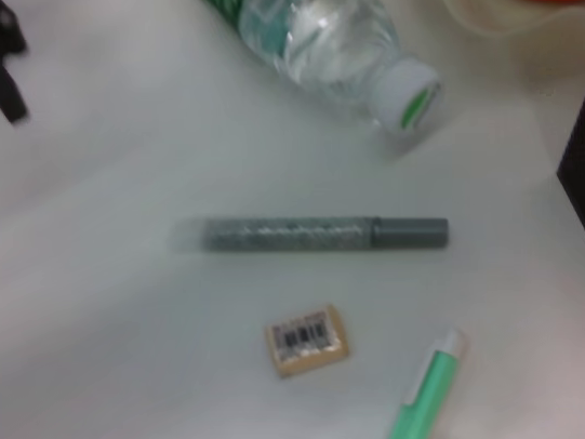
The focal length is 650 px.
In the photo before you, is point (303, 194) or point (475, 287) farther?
point (303, 194)

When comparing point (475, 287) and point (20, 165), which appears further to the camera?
point (20, 165)

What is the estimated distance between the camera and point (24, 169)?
353mm

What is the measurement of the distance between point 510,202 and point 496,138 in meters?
0.034

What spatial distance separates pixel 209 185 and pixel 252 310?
2.82 inches

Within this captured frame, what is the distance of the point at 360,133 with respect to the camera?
0.326m

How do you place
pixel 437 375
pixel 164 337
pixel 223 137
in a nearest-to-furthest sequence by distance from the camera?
pixel 437 375 → pixel 164 337 → pixel 223 137

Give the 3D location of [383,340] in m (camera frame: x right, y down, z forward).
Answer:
(0.039, 0.051, 0.278)

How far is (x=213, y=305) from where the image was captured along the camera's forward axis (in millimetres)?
299

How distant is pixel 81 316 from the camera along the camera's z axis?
12.12 inches

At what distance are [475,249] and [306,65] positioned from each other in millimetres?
115

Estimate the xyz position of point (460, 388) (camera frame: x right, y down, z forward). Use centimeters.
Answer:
(6.7, 6.8, 26.4)

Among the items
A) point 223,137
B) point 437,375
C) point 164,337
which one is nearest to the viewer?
point 437,375

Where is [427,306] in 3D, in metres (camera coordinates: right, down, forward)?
(0.058, 0.037, 0.281)

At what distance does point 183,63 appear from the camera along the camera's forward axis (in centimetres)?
36.6

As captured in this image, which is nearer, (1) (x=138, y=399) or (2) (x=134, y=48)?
(1) (x=138, y=399)

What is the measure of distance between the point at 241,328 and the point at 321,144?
100 mm

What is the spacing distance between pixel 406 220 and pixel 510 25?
4.62 inches

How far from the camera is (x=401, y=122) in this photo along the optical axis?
0.955 feet

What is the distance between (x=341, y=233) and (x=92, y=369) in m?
0.128

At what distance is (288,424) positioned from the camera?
0.269m

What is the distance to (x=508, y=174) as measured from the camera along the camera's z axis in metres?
0.302

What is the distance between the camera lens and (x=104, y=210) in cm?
33.3
